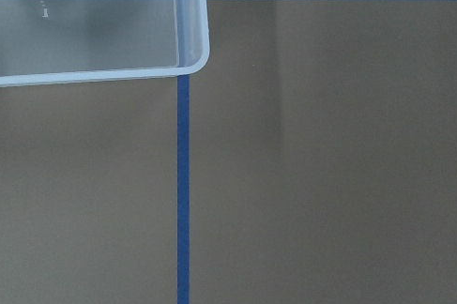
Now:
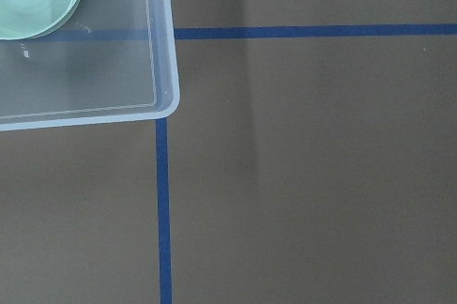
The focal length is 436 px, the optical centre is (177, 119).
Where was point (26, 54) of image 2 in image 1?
[45, 13]
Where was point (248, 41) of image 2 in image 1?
[277, 3]
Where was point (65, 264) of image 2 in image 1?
[80, 229]
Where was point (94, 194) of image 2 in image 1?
[112, 159]
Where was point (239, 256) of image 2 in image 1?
[261, 228]
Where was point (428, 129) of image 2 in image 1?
out of view
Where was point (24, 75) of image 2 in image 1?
[42, 32]
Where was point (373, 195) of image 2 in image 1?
[405, 169]
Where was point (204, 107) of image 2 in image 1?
[229, 71]
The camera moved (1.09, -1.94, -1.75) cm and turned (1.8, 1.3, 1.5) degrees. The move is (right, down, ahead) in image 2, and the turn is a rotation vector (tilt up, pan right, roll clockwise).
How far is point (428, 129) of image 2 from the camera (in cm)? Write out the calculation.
Match in image 1: out of view, so can't triangulate
Depth by eye: about 39.7 cm
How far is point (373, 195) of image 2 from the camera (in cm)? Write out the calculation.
Match in image 1: (405, 169)
Lens distortion: small
With the camera's turn undone = (405, 169) rotated by (-1.8, -1.3, -1.5) degrees = (395, 176)
Disparity in x = 395 - 373 = 22 px
Pixels from centre = 395 - 177 = 218 px
Depth = (focal length * move right - pixels from centre * move ahead) / disparity = (436 * 1.09 - 218 * (-1.75)) / 22 = (475.24 - (-381.5)) / 22 = 856.74 / 22 = 38.9 cm
